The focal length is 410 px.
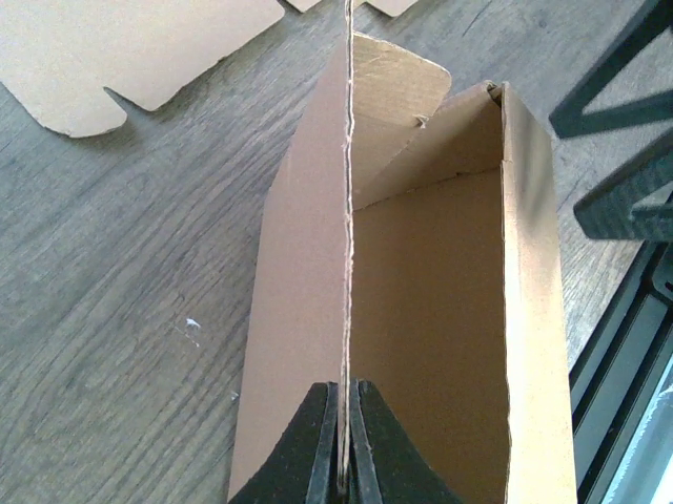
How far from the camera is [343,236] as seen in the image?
0.369ft

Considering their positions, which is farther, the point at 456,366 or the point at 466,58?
the point at 466,58

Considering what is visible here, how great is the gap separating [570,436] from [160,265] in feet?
0.957

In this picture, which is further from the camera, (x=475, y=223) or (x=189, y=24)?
(x=189, y=24)

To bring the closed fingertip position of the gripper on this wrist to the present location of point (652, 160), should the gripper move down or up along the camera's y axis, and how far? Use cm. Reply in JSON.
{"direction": "up", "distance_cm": 6.3}

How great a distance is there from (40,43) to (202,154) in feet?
0.596

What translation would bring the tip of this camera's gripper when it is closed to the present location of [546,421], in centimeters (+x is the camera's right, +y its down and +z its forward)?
(7.9, 2.9, 6.2)

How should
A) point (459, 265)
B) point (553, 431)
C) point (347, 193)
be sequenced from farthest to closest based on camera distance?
point (459, 265) → point (553, 431) → point (347, 193)

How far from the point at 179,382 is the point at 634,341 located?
14.51 inches

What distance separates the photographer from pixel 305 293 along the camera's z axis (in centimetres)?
15.2

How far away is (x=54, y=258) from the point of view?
0.318 m

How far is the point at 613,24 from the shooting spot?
43.1 centimetres

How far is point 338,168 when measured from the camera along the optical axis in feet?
0.413

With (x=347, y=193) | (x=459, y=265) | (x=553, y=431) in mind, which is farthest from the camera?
(x=459, y=265)

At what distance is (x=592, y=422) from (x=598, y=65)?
0.267 metres

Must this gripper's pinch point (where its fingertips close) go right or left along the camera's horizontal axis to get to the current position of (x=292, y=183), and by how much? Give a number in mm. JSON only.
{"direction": "left", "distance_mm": 25}

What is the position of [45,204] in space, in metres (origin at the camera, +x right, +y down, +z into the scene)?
(-0.238, -0.042, 0.329)

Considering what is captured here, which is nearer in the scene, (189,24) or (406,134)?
(406,134)

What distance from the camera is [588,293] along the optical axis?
13.77 inches

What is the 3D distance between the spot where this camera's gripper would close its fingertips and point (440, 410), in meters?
0.136

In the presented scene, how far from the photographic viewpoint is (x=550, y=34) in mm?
420

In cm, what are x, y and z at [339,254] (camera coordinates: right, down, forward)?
(0.0, 0.0, 11.6)

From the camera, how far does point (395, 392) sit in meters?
0.245

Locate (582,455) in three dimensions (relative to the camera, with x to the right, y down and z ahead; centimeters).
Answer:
(18.6, 15.4, 31.5)

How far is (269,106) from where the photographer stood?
369 mm

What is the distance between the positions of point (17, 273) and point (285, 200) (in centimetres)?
23.9

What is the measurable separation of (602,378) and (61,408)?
0.415 meters
